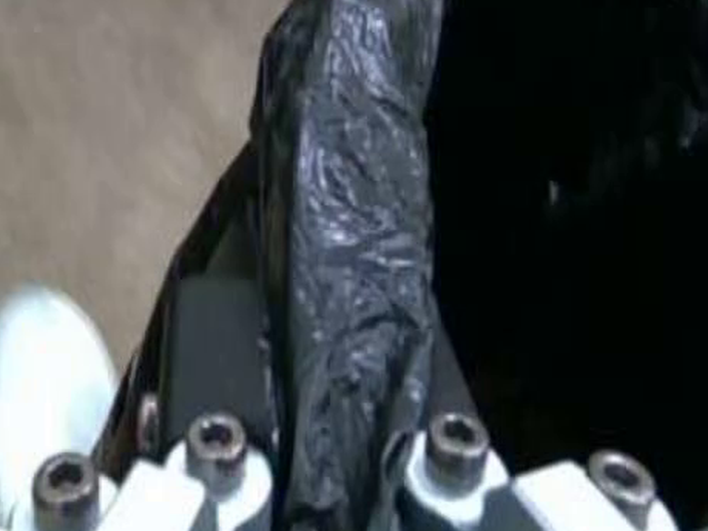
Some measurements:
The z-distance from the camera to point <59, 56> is 691 mm.
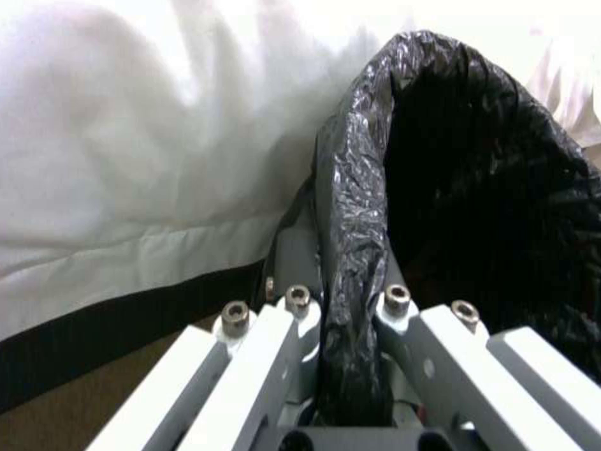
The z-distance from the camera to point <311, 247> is 112 mm.
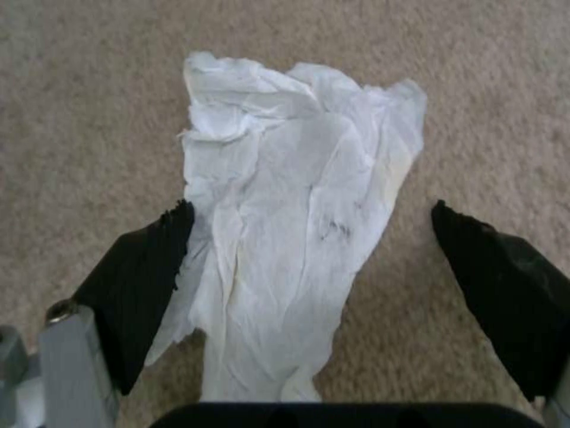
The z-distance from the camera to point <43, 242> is 119 mm.
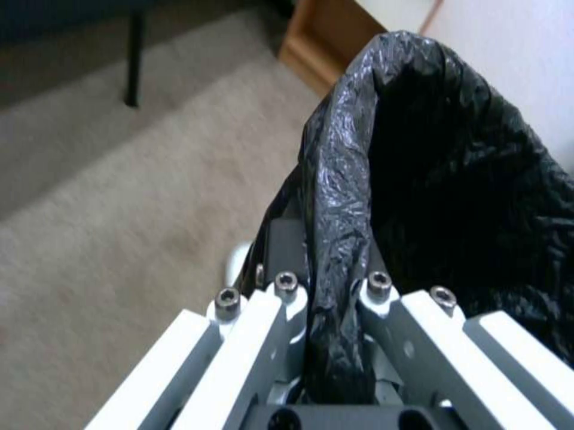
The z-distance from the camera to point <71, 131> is 543 mm.
